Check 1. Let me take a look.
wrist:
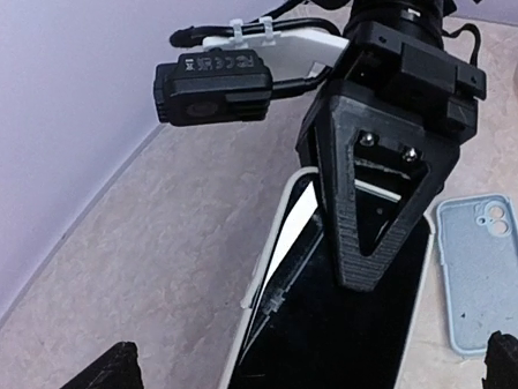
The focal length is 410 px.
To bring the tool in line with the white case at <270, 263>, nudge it left.
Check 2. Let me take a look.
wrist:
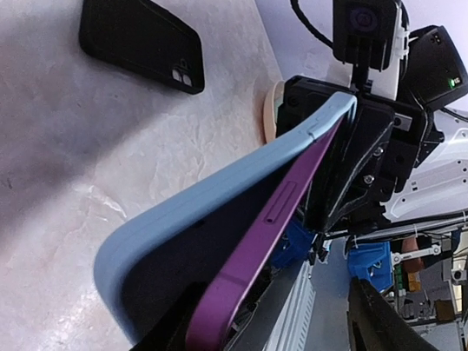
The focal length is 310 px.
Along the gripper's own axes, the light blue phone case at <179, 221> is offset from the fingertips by 0.9 inches left, 1.6 inches up and 0.4 inches back.
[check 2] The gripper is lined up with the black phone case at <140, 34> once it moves 4.6 inches left and 2.6 inches up.
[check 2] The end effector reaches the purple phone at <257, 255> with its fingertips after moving 0.2 inches left, 1.3 inches up and 0.5 inches back.
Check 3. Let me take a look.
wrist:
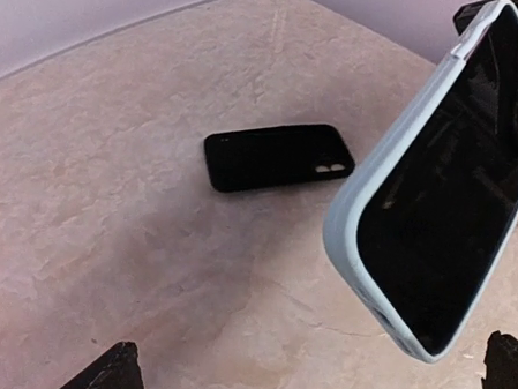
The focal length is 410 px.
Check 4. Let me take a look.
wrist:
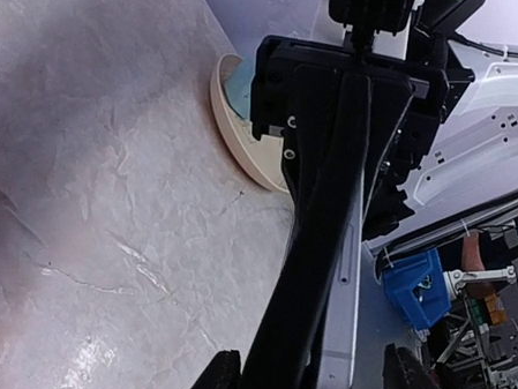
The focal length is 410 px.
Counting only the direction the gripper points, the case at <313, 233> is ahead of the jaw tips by 0.8 inches.
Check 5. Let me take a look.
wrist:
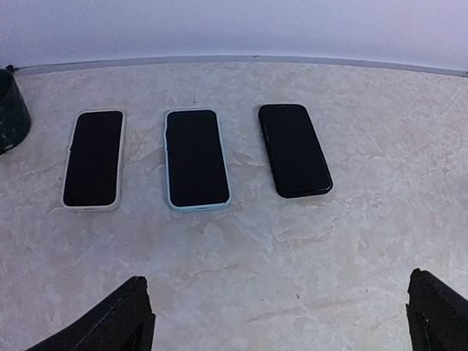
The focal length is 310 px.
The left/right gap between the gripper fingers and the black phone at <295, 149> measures 1.1 inches right.
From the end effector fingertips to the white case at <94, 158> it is 13.4 inches.
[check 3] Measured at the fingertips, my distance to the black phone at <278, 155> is 13.3 inches.
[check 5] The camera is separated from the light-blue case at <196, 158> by 14.8 inches.
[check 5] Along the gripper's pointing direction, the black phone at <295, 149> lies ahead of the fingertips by 12.2 inches.
